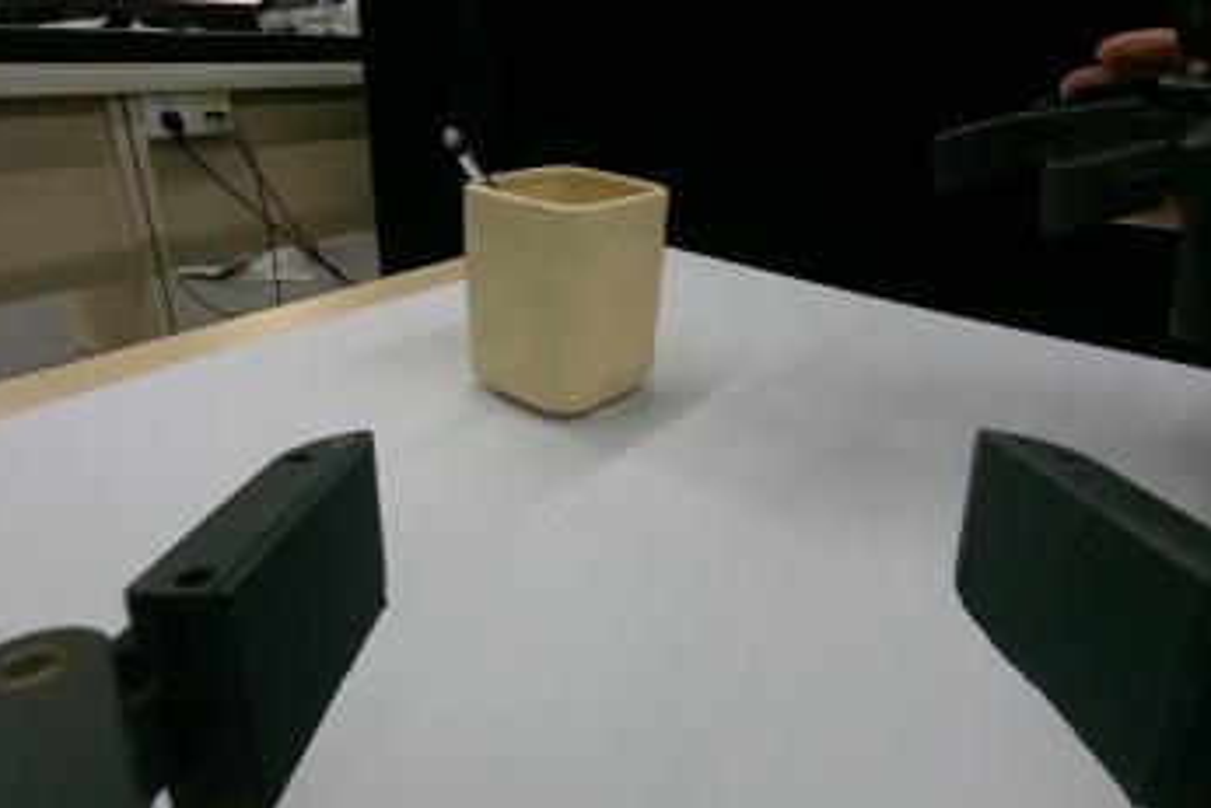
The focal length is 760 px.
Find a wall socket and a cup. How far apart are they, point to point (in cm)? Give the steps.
Wall socket: at (197, 106), depth ≈ 140.5 cm
Cup: at (565, 225), depth ≈ 34.2 cm
Gap across the image ≈ 90.1 cm
Depth gap = 140.5 - 34.2 = 106.3 cm
Distance = √(gap across the image² + depth gap²) = √(90.1² + 106.3²) = 139.3 cm
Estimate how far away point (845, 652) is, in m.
0.262
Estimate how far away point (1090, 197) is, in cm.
25.8
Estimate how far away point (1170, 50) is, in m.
0.350
